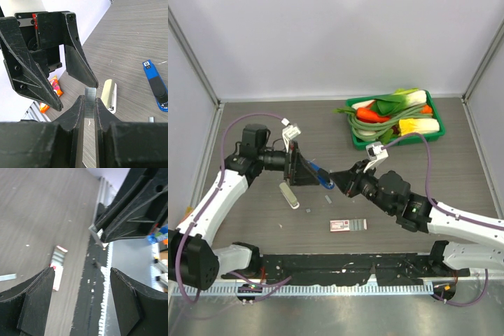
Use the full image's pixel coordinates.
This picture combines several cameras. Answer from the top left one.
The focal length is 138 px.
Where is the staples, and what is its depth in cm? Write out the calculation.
Position in the image: (90, 93)
Endpoints: (90, 87), (90, 118)
Span in the image = 118 - 87 = 31 px
Physical span ≈ 3.4 cm
Distance = focal length × physical span / span in the image = 138 × 3.4 / 31 = 15.1 cm
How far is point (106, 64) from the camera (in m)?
0.534
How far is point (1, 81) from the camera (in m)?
0.599
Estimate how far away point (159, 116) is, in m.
0.334
